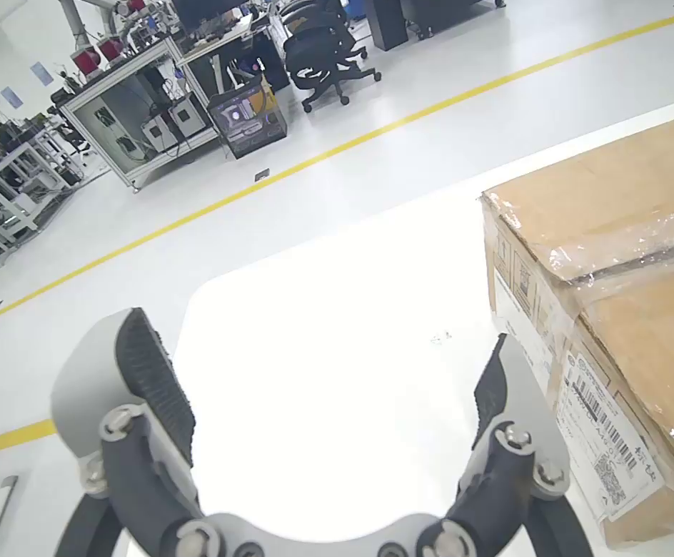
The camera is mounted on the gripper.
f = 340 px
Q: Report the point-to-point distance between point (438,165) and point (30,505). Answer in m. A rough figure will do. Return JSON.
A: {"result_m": 2.4}
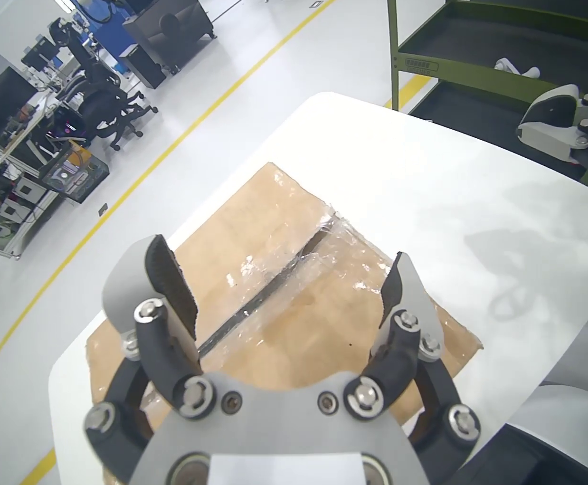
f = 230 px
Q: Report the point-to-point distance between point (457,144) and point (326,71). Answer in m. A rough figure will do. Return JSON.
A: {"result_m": 1.6}
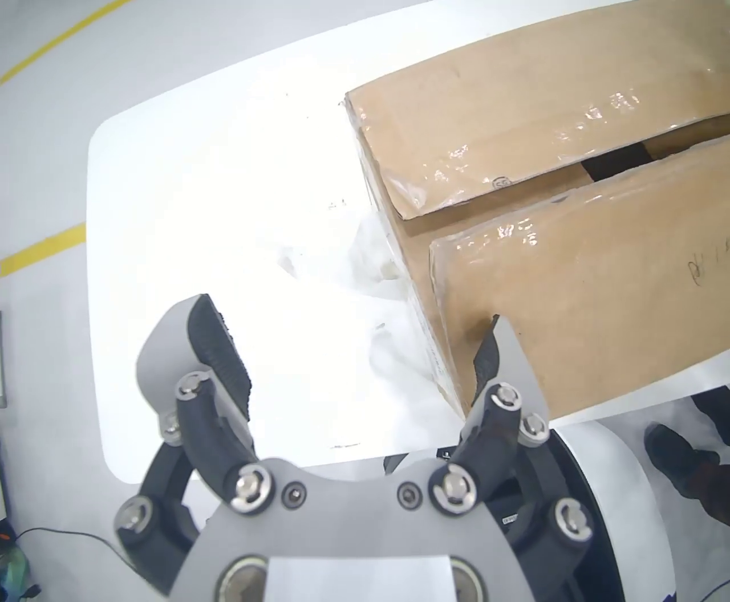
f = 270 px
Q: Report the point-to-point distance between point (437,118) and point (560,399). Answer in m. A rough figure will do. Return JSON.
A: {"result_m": 0.2}
